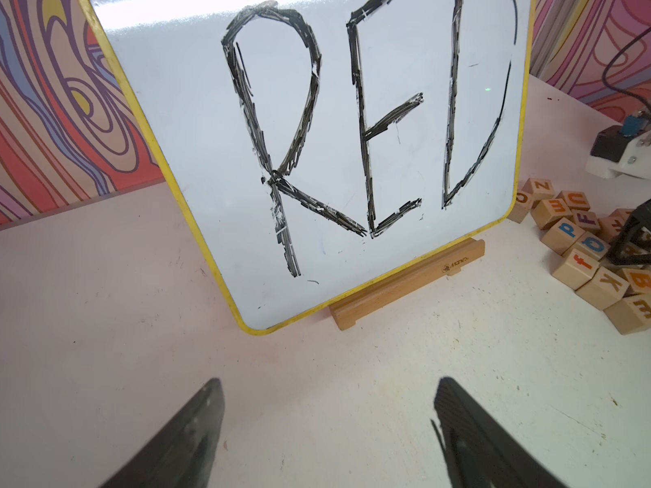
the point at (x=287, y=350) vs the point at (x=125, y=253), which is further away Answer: point at (x=125, y=253)
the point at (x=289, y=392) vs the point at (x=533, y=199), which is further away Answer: point at (x=533, y=199)
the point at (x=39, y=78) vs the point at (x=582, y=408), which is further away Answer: point at (x=39, y=78)
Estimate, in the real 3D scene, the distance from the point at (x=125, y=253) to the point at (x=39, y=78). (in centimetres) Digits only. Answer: 24
